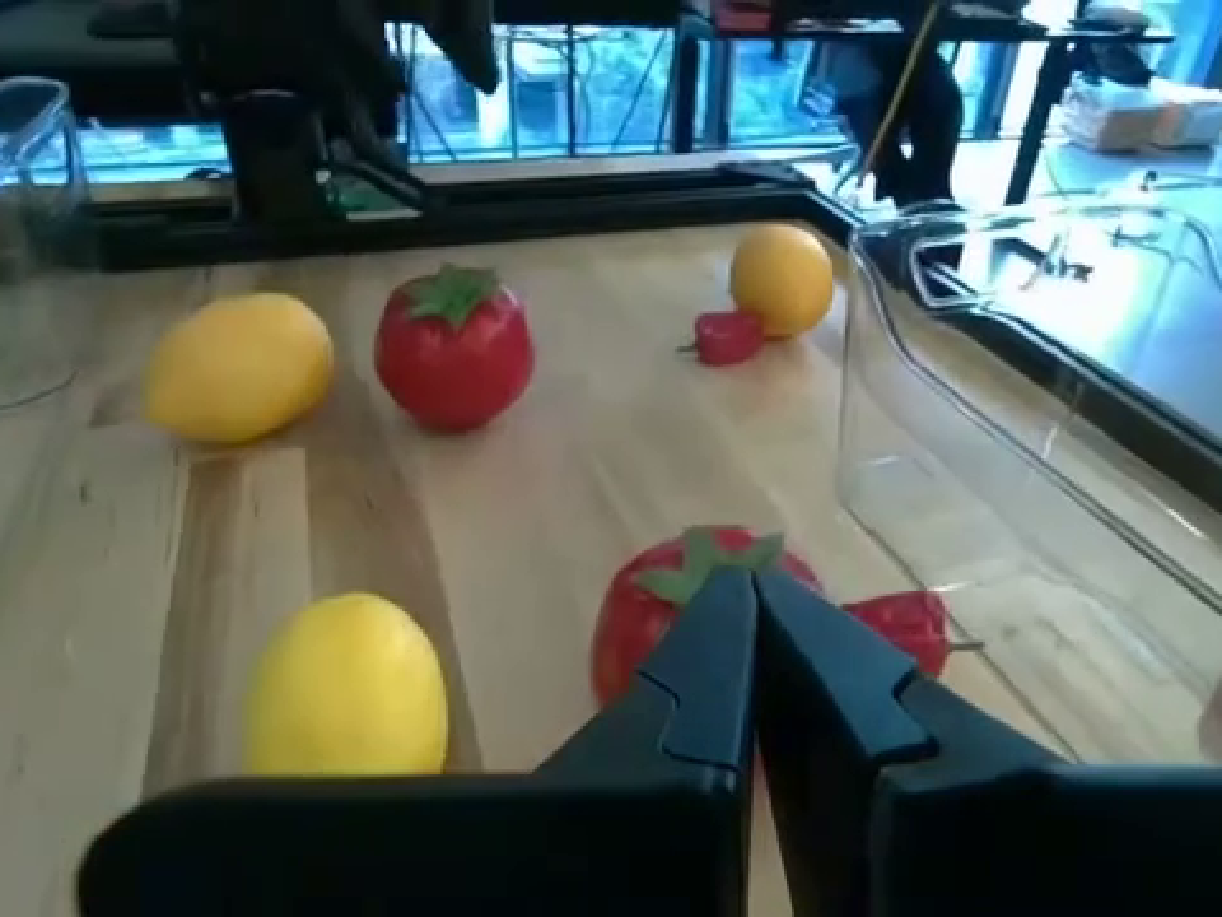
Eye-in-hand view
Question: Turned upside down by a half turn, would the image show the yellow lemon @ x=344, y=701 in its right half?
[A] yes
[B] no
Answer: A

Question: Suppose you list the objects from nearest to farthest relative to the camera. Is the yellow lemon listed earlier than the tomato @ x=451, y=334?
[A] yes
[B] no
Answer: A

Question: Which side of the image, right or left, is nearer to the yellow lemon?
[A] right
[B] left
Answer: B

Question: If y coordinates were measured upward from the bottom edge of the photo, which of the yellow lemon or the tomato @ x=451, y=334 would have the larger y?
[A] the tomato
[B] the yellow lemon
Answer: A

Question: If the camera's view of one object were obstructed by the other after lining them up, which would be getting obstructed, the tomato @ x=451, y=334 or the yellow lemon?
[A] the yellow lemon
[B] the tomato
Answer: B

